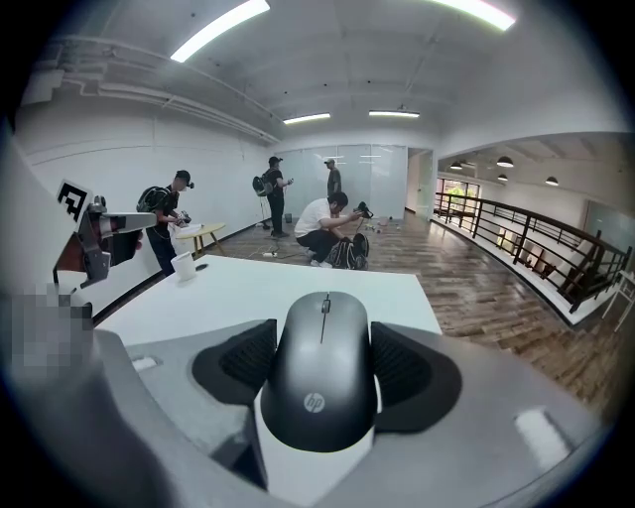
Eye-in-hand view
(1) Would the spot at pixel (203, 257) be farther from the viewpoint than the spot at pixel (424, 262)?
Solution: no
(2) How far does the cup seen at (182, 265) lie from the point of view of this shot, in m?
Solution: The camera is separated from the cup seen at (182, 265) by 0.40 m.
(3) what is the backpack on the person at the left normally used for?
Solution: carrying things on your back
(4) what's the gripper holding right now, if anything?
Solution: it's holding a black hp computer mouse between its two dark fingers.
(5) How far is the spot at pixel (203, 257) from the cup seen at (182, 265), in m?
Solution: distance from the spot at pixel (203, 257) to the cup seen at (182, 265) is roughly 0.21 m
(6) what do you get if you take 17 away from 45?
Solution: 28
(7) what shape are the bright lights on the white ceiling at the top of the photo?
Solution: they're long, narrow bars.
